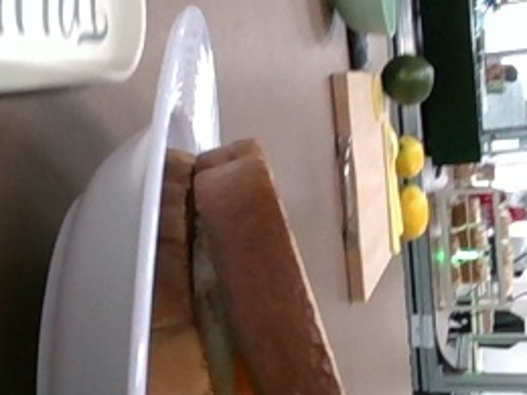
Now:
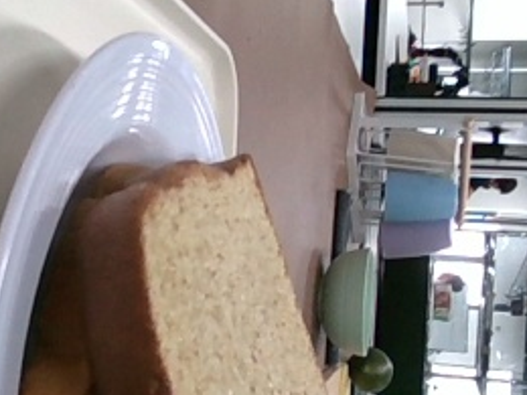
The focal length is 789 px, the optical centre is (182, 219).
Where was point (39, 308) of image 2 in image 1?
out of view
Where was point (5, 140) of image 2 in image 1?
out of view
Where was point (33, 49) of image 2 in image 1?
out of view
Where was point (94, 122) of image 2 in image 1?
out of view
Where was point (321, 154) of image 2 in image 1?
out of view
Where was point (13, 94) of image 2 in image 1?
out of view
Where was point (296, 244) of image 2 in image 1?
out of view
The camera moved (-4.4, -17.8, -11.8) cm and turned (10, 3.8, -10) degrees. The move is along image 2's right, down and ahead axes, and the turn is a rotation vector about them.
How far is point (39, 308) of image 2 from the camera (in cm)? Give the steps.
In image 1: out of view, so can't triangulate
Depth by eye ≈ 19.8 cm
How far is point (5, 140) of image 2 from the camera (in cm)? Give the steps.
In image 1: out of view, so can't triangulate
Depth by eye ≈ 23.1 cm
